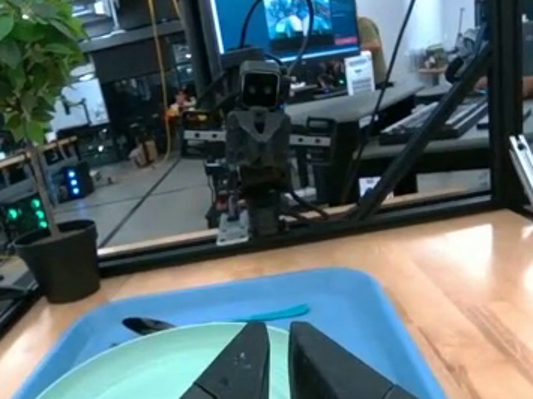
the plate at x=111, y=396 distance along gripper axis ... 26.6 centimetres
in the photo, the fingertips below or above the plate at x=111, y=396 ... above
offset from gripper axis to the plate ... 11.6 centimetres to the left / 19.7 centimetres down
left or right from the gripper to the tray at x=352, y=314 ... right
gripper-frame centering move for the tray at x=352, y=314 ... 11.4 centimetres to the right / 16.3 centimetres down
